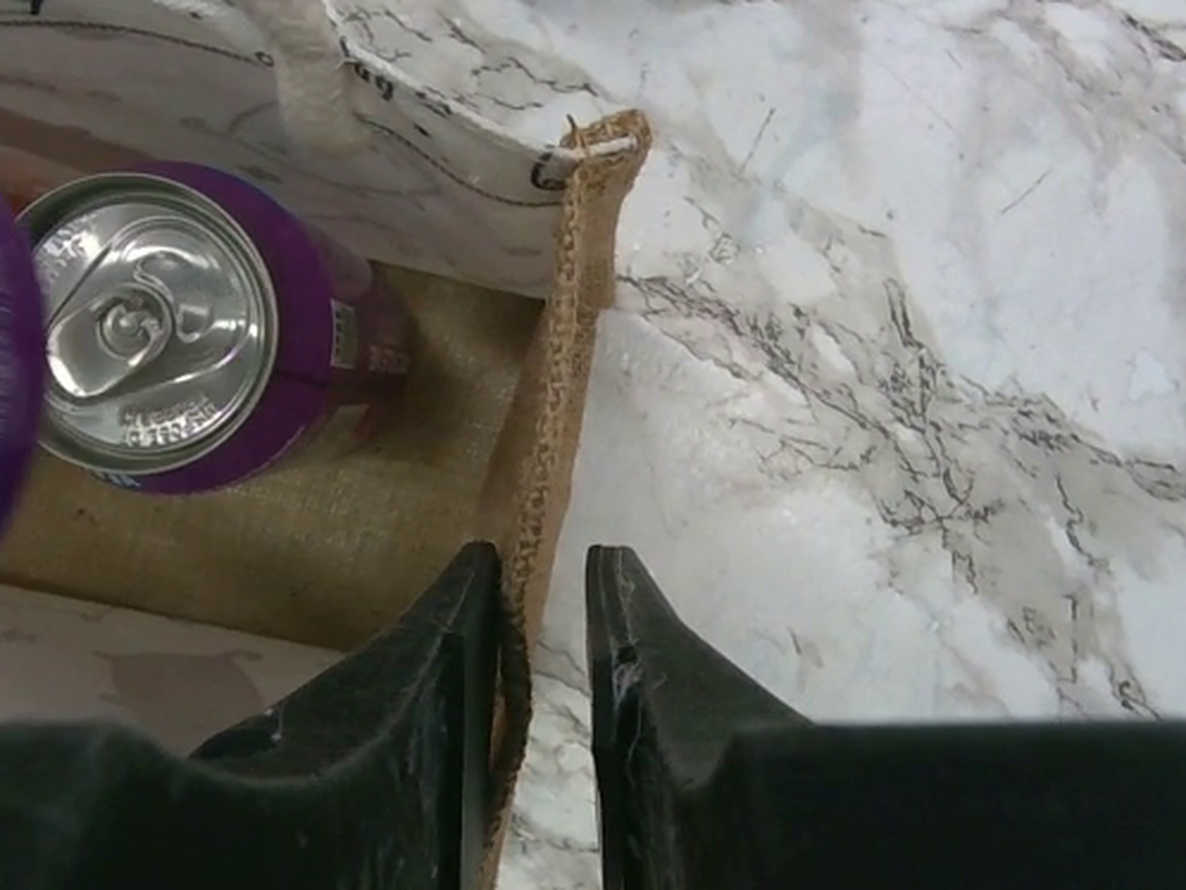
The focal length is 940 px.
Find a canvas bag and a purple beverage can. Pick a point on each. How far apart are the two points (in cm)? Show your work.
Canvas bag: pixel (55, 60), depth ≈ 16.5 cm
Purple beverage can: pixel (215, 334), depth ≈ 16.8 cm
Offset in the image plane ≈ 5.6 cm
Depth offset = 16.8 − 16.5 = 0.3 cm
Straight-line distance = √(offset in the image plane² + depth offset²) = √(5.6² + 0.3²) = 5.6 cm
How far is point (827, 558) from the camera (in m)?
0.288
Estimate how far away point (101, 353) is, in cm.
16.7
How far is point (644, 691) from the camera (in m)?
0.087
